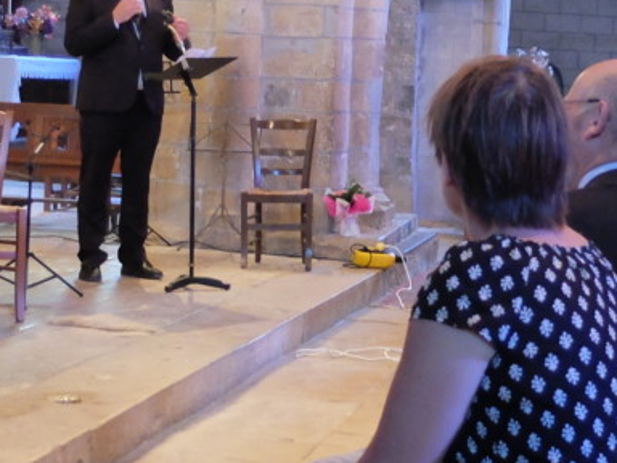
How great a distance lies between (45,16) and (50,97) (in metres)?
0.81

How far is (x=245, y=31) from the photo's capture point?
7.71m

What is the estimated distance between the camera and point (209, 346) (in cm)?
511

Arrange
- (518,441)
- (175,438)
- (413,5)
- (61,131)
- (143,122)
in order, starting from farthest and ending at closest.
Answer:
(413,5), (61,131), (143,122), (175,438), (518,441)

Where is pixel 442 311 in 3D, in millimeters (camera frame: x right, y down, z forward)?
(149, 87, 1619)

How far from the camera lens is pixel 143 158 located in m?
6.34

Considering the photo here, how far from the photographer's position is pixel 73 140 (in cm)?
761

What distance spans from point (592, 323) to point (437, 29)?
1098 cm

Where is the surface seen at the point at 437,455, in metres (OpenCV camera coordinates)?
(0.14, 0.25, 1.62)

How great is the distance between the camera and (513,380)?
161cm

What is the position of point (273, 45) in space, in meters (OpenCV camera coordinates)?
(-0.19, -1.01, 7.83)

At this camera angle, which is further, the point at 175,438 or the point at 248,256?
the point at 248,256

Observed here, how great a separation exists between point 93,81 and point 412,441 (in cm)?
467

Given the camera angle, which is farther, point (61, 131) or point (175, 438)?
point (61, 131)

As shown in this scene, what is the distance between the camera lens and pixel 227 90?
306 inches

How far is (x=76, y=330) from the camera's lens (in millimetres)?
5196

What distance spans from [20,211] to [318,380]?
4.21ft

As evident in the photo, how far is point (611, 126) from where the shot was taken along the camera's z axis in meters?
2.61

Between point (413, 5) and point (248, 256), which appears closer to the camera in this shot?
point (248, 256)

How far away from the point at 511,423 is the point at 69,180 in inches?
256

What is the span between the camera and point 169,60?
612cm

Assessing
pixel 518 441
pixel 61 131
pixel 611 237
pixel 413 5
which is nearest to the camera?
pixel 518 441

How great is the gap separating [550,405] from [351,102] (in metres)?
6.80
